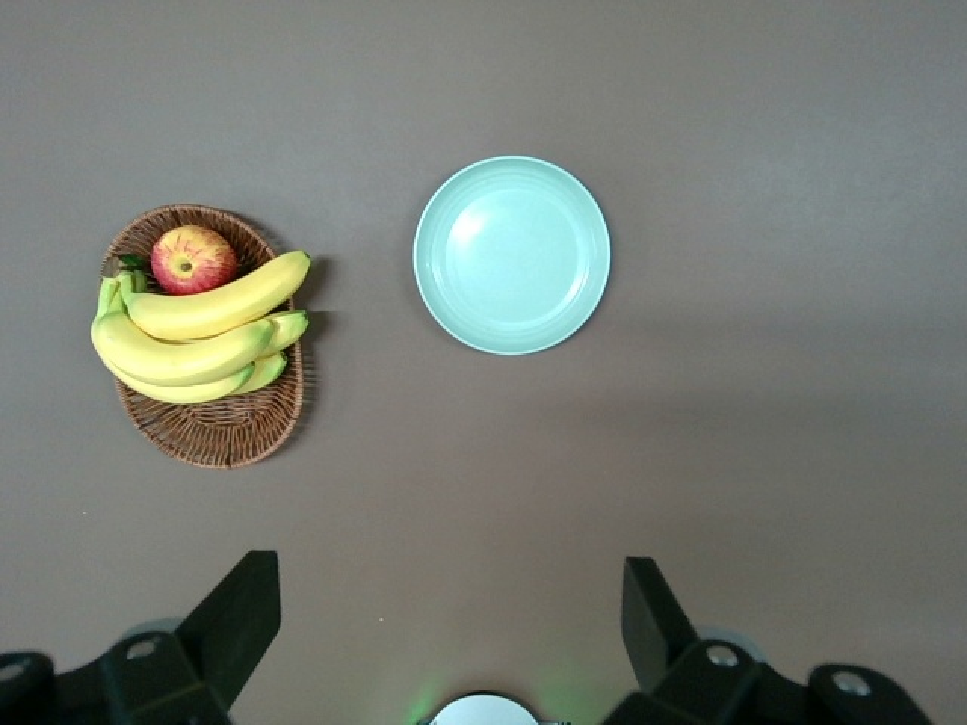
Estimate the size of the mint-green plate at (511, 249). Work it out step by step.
Actual size ~ 19.8 cm
Edges: (512, 156), (512, 354)
Size in pixels = 354 - 156 = 198 px
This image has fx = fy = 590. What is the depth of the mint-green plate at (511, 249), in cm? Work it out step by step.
Depth = focal length * actual size / size in pixels = 590 * 19.8 / 198 = 59.0 cm
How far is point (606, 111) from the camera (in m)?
0.58
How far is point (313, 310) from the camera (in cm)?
63.3
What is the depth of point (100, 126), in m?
0.60
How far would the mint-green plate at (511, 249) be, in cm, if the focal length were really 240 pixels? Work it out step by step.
Depth = focal length * actual size / size in pixels = 240 * 19.8 / 198 = 24.0 cm
